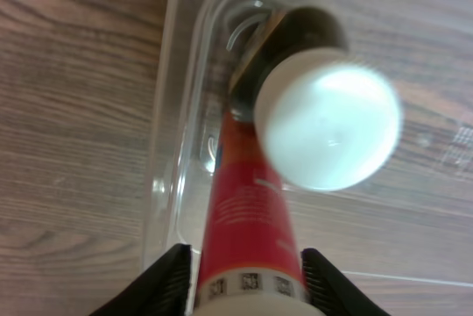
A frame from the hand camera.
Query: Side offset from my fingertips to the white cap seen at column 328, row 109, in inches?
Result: 0.7 right
